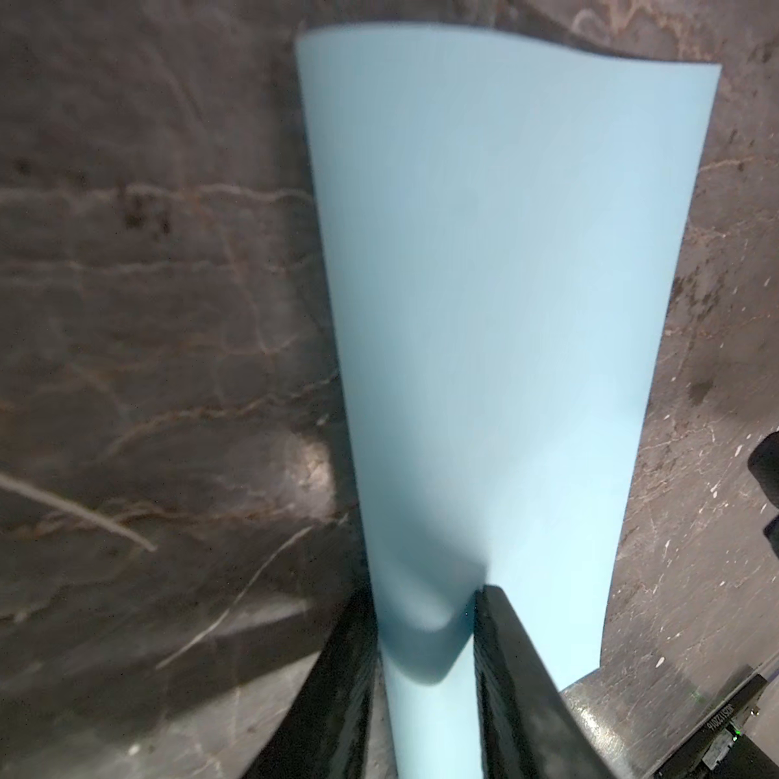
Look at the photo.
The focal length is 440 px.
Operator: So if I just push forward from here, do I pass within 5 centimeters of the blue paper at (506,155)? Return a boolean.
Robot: false
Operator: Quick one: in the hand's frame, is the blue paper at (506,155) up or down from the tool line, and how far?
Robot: 8.5 centimeters up
